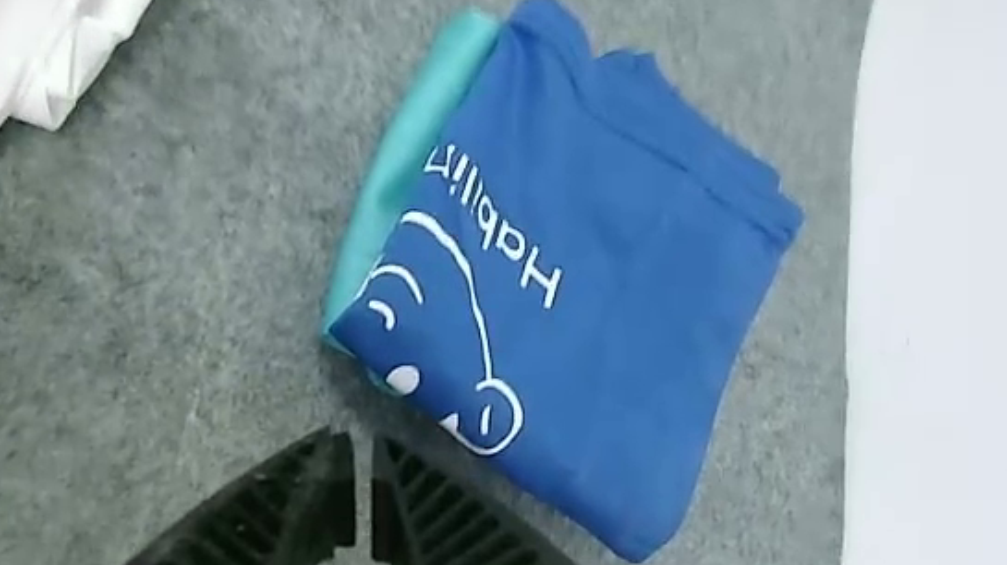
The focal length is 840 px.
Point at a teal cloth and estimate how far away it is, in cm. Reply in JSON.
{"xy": [464, 43], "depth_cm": 31.9}
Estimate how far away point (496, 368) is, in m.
0.292
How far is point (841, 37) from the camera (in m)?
0.571
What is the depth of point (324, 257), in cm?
29.5
